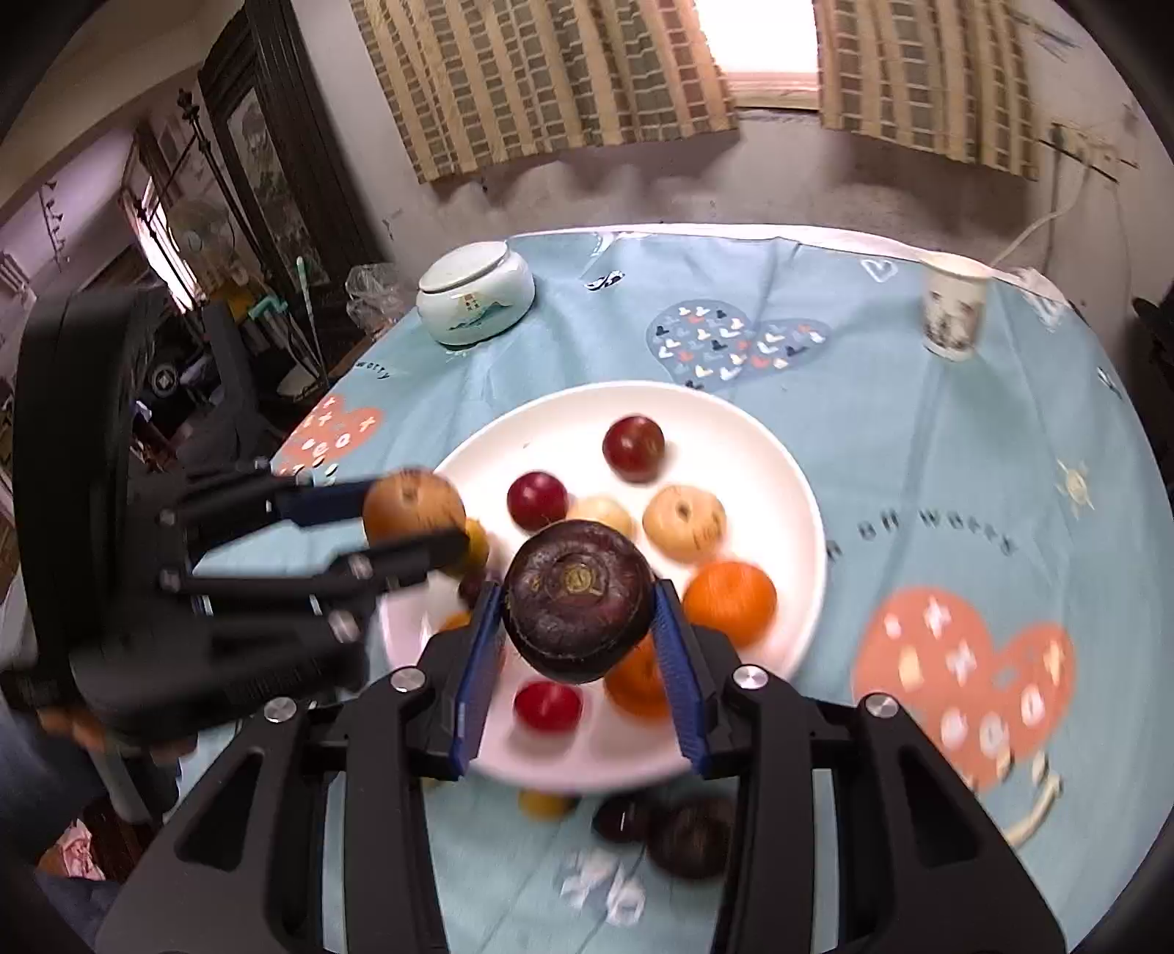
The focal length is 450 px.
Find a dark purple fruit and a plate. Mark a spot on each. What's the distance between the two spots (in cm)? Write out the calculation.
Dark purple fruit: pixel (578, 599), depth ≈ 10.7 cm
Plate: pixel (793, 500), depth ≈ 22.3 cm
Gap in the image plane ≈ 11.5 cm
Depth gap = 22.3 - 10.7 = 11.6 cm
Distance = √(gap in the image plane² + depth gap²) = √(11.5² + 11.6²) = 16.3 cm
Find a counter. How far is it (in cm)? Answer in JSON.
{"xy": [918, 441], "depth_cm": 24.9}
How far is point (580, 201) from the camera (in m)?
1.016
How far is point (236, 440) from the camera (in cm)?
155.9
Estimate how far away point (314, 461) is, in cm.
41.0
